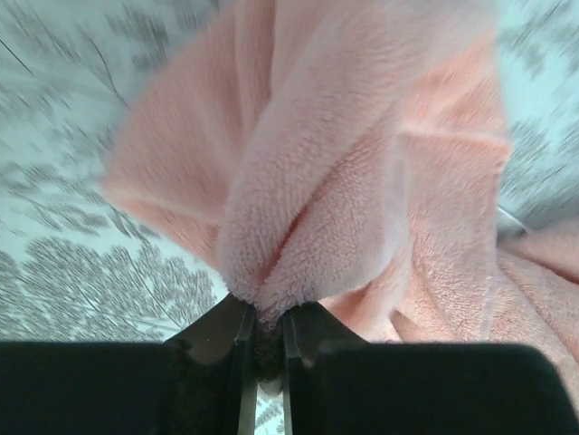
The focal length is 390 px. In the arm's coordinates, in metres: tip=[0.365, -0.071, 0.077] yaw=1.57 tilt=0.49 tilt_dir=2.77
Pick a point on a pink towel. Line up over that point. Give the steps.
Pink towel: at (311, 153)
Spot straight below the gripper: (248, 205)
Gap right in the picture ≈ 0.009 m
Gap up in the picture ≈ 0.050 m
Picture right, in the arm's axes = (cos(yaw), sin(yaw)) = (cos(1.57), sin(1.57)) = (0.001, 1.000)
Picture up, in the arm's axes = (-sin(yaw), cos(yaw)) = (-1.000, 0.001)
Move = gap right × picture right + gap up × picture up = 0.009 × (0.001, 1.000) + 0.050 × (-1.000, 0.001) = (-0.050, 0.009) m
Goal = tip + move = (0.365, -0.071) + (-0.050, 0.009) = (0.315, -0.062) m
Length of the move = √((-0.050)² + 0.009²) = 0.051 m
Lined up before the move (within 0.02 m)? 0.051 ≥ 0.02, so no
